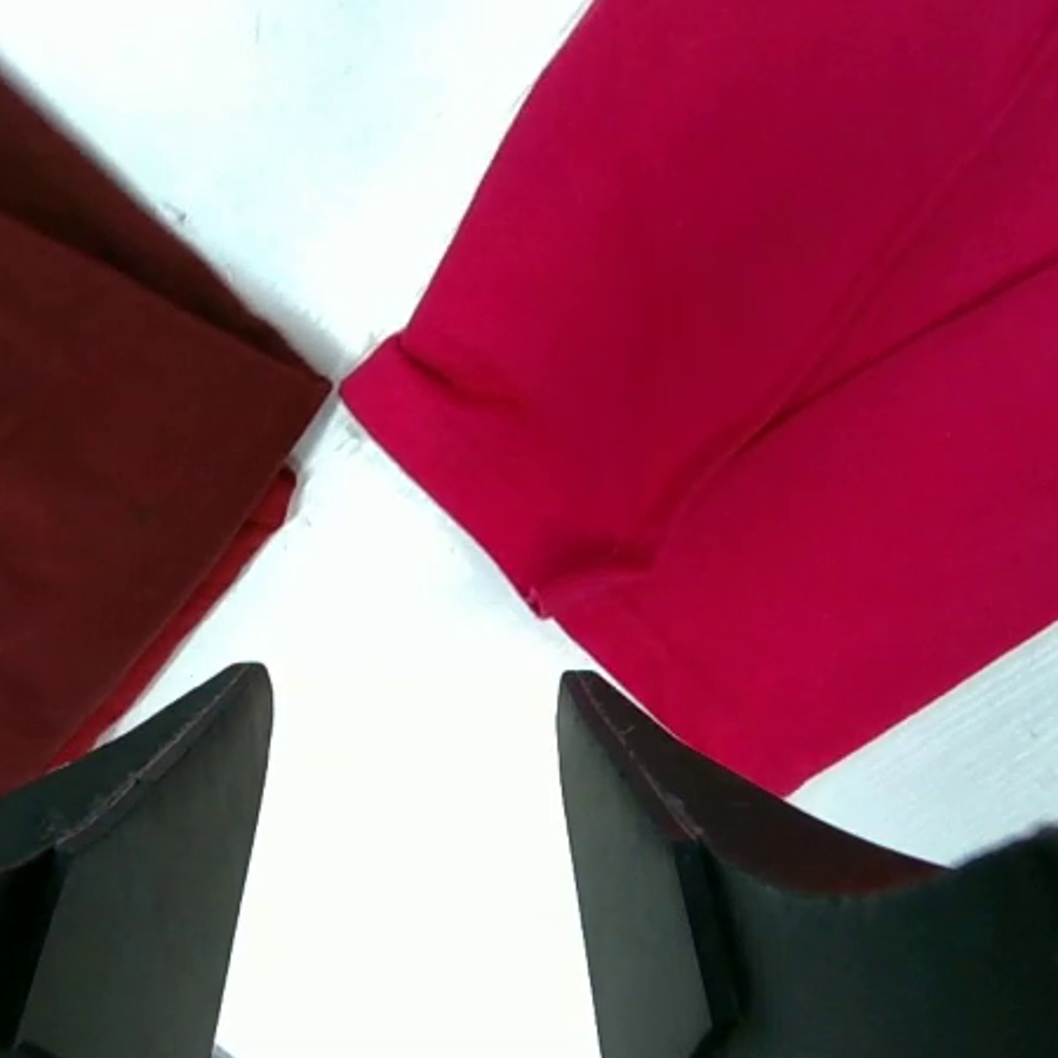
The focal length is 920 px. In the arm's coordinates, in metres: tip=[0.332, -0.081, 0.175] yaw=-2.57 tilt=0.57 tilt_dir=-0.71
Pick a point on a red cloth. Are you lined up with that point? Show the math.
Red cloth: at (798, 365)
Spot straight below the gripper: (517, 474)
Error right in the image ≈ 0.081 m
Error up in the image ≈ 0.036 m
Image right, in the arm's axes = (cos(yaw), sin(yaw)) = (cos(-2.57), sin(-2.57)) = (-0.841, -0.541)
Image up, in the arm's axes = (-sin(yaw), cos(yaw)) = (0.541, -0.841)
Move = error right × image right + error up × image up = 0.081 × (-0.841, -0.541) + 0.036 × (0.541, -0.841) = (-0.049, -0.074) m
Goal = tip + move = (0.332, -0.081) + (-0.049, -0.074) = (0.283, -0.155) m
Length of the move = √((-0.049)² + (-0.074)²) = 0.089 m
Lined up (within 0.02 m)? 0.089 ≥ 0.02, so no
